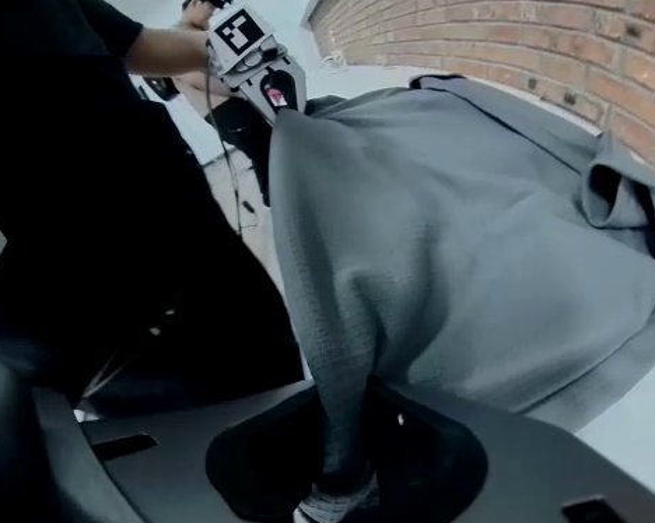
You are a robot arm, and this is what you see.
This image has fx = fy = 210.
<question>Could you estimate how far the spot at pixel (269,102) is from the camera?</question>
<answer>roughly 28.9 centimeters</answer>
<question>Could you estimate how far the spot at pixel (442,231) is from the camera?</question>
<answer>roughly 13.7 centimeters</answer>
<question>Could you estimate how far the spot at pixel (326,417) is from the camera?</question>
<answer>roughly 8.1 centimeters</answer>
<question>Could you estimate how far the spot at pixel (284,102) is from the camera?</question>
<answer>roughly 30.9 centimeters</answer>
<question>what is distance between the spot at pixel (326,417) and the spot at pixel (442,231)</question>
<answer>roughly 13.7 centimeters</answer>
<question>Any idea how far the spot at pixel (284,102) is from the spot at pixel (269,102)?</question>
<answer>roughly 3.2 centimeters</answer>
